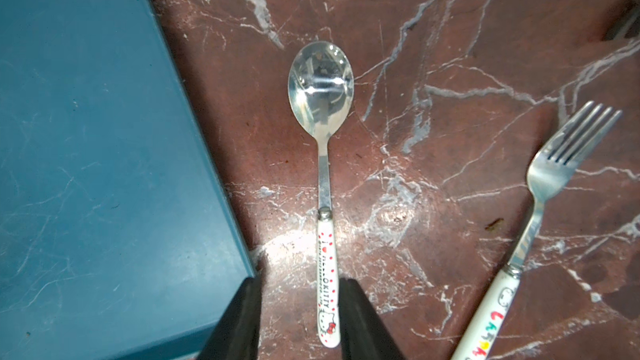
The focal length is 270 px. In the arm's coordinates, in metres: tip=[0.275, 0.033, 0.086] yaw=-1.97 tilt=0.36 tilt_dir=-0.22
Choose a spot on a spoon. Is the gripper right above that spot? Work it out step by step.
Spoon: at (320, 84)
Where the gripper would land: (307, 211)
Gap right in the image ≈ 0.007 m
Gap up in the image ≈ 0.073 m
Image right, in the arm's axes = (cos(yaw), sin(yaw)) = (cos(-1.97), sin(-1.97)) = (-0.389, -0.921)
Image up, in the arm's axes = (-sin(yaw), cos(yaw)) = (0.921, -0.389)
Move = gap right × image right + gap up × image up = 0.007 × (-0.389, -0.921) + 0.073 × (0.921, -0.389) = (0.065, -0.035) m
Target = tip + move = (0.275, 0.033) + (0.065, -0.035) = (0.340, -0.002) m
Distance to move = √(0.065² + (-0.035)²) = 0.074 m
Lined up (within 0.02 m)? 0.074 ≥ 0.02, so no
